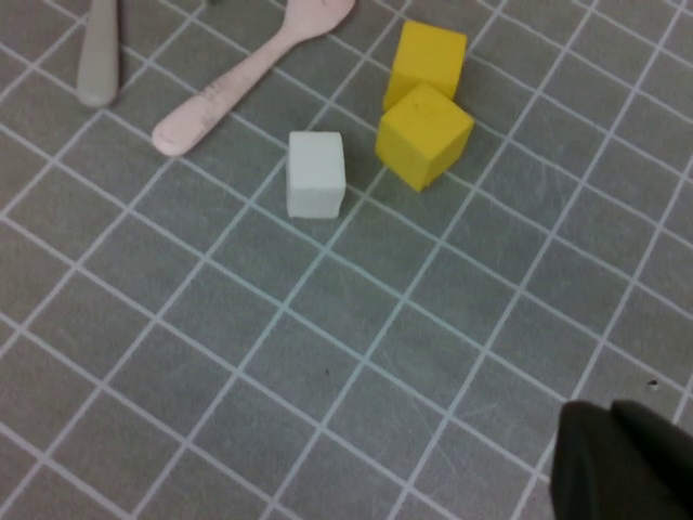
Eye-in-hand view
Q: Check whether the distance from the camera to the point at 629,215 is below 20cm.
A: no
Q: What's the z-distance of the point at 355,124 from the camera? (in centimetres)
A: Maybe 38.2cm.
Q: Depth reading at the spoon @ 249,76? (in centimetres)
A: Close to 37.8cm.
